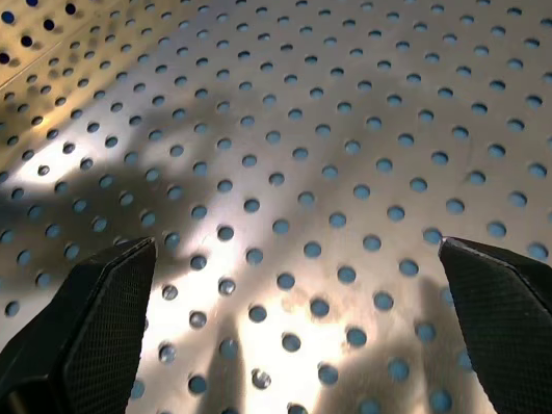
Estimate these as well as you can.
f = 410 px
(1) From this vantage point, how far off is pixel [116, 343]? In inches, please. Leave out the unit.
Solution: 2.9
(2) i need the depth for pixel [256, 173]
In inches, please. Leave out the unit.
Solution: 6.7
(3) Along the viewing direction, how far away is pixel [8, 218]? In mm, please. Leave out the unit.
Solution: 172
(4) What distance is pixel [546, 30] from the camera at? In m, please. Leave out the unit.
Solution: 0.187
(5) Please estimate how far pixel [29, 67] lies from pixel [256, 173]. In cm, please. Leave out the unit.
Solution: 15.1
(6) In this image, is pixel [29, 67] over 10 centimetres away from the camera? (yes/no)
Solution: Yes
